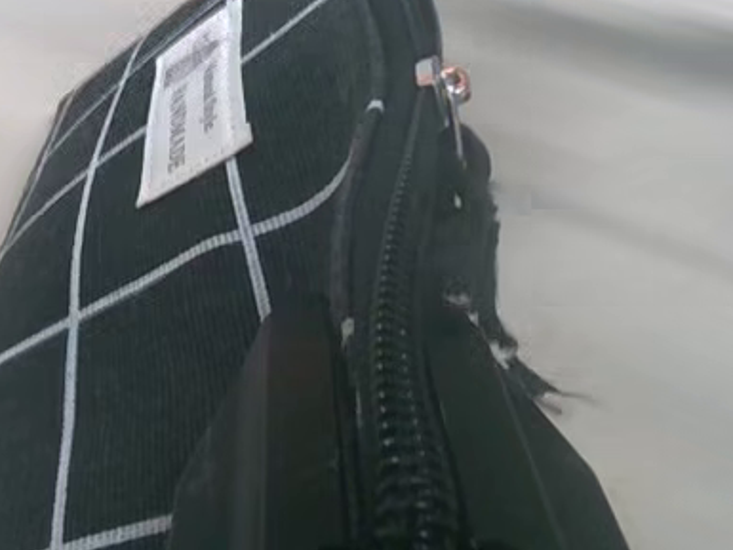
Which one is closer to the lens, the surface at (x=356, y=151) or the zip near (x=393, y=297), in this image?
The zip near (x=393, y=297)
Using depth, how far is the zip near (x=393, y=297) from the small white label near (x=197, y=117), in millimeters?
95 millimeters
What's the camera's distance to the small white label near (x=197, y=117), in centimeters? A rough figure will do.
16 centimeters
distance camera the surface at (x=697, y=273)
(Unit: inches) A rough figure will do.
9 inches
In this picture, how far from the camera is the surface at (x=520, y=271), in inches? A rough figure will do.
8 inches
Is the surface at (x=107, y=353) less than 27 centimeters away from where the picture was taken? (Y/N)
Y
